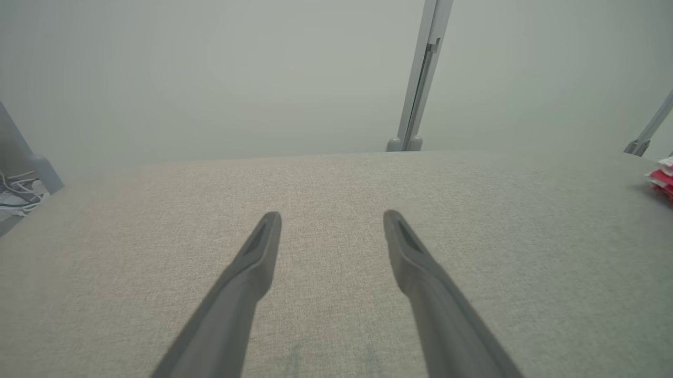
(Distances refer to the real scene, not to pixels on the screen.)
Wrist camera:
the point at (596, 103) → the point at (81, 186) length	132.1 centimetres
the point at (345, 93) → the point at (54, 318) length	62.7 centimetres
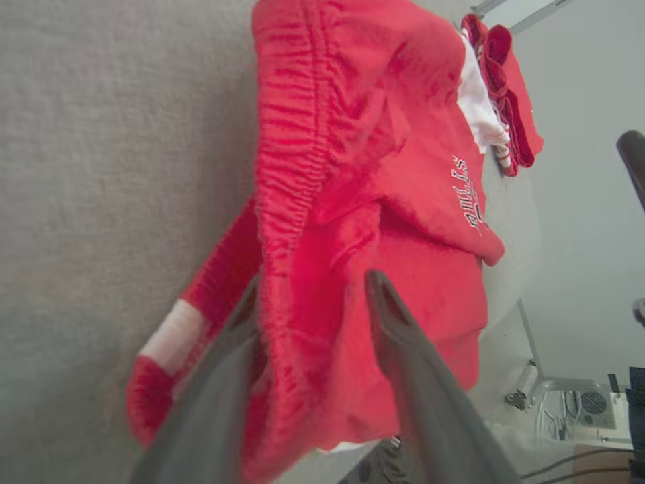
the point at (388, 193) → the point at (154, 27) length	11.4 centimetres
the point at (471, 189) → the point at (70, 431) length	24.7 centimetres
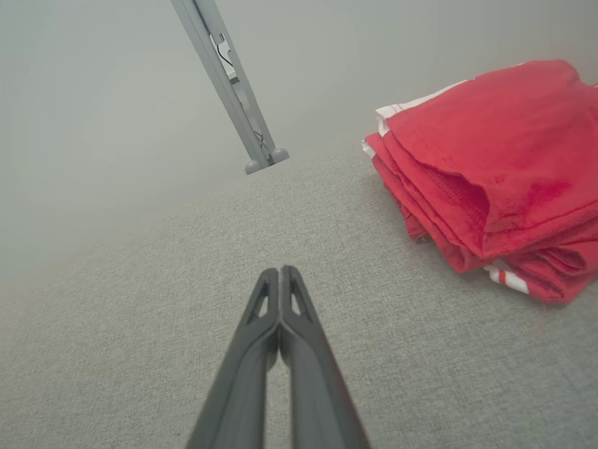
the point at (87, 330) → the point at (579, 273) length	36.9 centimetres
the point at (63, 164) → the point at (386, 238) length	77.5 centimetres
